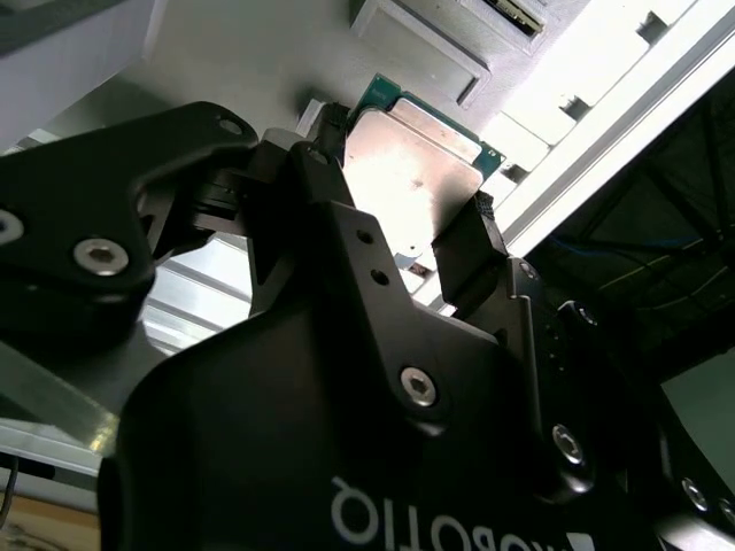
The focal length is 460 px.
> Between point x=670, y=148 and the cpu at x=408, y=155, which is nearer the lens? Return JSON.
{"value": "cpu at x=408, y=155"}
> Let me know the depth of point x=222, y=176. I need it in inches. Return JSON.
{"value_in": 4.2}
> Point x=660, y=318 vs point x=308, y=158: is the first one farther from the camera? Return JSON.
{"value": true}
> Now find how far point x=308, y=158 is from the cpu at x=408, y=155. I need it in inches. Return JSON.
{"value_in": 1.6}
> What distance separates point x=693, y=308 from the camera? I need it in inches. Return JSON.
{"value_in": 54.4}
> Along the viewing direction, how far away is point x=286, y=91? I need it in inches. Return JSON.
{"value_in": 7.9}
